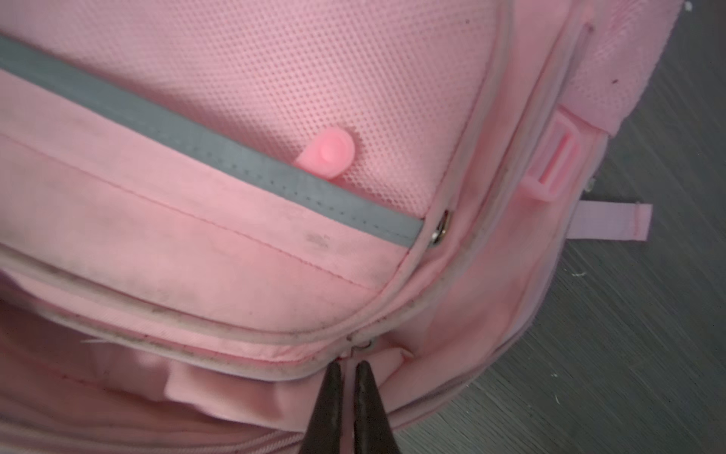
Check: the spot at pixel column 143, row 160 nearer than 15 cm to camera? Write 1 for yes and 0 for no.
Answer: 1
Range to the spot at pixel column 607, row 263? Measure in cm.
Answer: About 19.1 cm.
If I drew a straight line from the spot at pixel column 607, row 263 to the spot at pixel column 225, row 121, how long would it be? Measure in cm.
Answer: About 26.2 cm.
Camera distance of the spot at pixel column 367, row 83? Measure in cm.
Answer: About 6.6 cm.
